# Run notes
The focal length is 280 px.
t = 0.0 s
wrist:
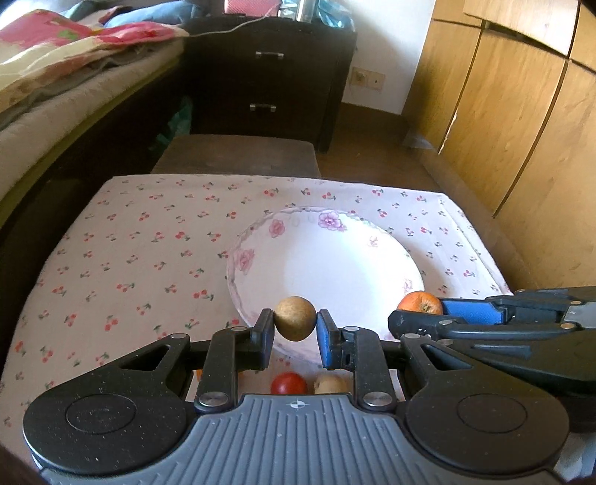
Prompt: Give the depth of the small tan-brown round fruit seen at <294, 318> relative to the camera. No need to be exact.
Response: 142 mm.

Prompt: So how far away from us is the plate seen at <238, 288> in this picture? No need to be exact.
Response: 226 mm.

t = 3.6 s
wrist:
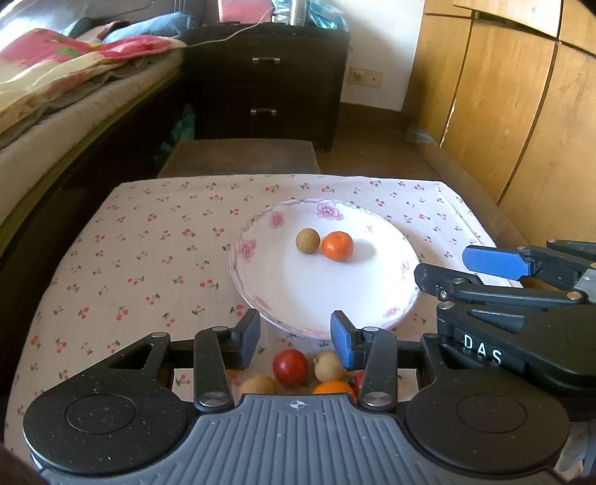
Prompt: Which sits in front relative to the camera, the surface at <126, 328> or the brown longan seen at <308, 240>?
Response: The surface at <126, 328>.

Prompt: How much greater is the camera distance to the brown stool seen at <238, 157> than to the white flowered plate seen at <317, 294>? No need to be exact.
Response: 206 mm.

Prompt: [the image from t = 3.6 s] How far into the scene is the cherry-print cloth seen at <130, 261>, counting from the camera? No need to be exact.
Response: 272 mm.

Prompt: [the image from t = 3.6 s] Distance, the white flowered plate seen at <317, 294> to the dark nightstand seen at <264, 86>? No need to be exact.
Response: 860 mm.

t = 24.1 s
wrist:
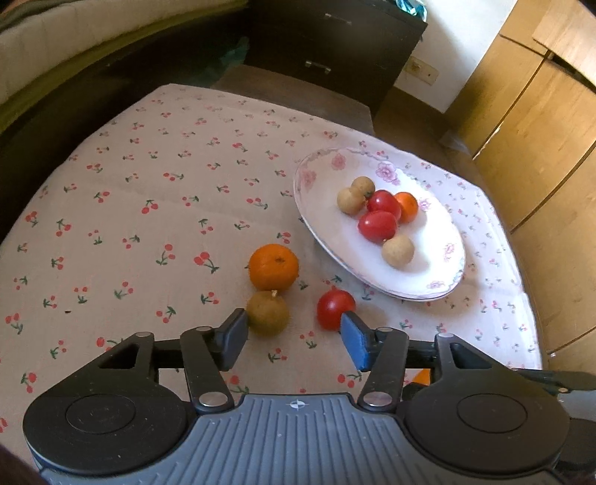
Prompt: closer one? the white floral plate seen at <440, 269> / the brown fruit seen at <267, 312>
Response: The brown fruit.

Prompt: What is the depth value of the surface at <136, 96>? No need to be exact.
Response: 311 mm.

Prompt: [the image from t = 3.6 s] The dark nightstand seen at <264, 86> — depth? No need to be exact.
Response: 845 mm.

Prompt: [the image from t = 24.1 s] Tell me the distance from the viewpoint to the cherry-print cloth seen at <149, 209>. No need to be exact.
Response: 199 mm.

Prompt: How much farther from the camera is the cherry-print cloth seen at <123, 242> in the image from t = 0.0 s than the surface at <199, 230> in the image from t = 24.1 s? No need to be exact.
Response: 67 mm.

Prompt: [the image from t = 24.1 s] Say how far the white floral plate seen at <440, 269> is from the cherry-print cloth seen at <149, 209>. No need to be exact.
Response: 264 mm.

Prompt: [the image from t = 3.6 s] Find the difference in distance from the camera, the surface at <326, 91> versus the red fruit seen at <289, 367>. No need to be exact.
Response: 687 mm.

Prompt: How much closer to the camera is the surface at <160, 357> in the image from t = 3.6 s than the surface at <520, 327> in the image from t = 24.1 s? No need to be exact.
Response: 186 mm.

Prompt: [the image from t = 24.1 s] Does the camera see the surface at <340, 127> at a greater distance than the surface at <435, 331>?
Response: Yes.

